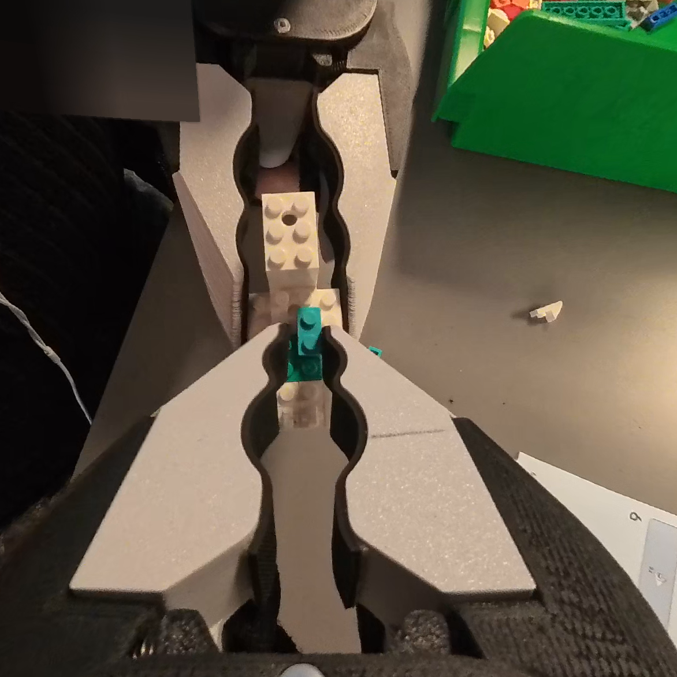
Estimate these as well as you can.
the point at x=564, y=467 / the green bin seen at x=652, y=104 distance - 18.3 cm
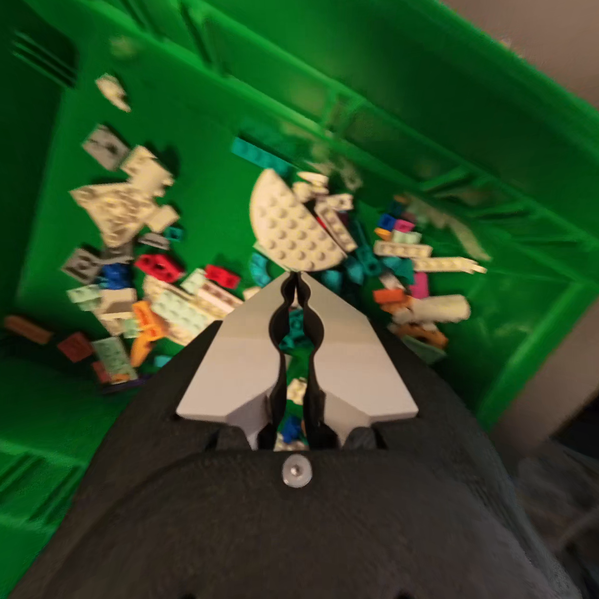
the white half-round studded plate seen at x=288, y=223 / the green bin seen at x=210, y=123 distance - 6.7 cm
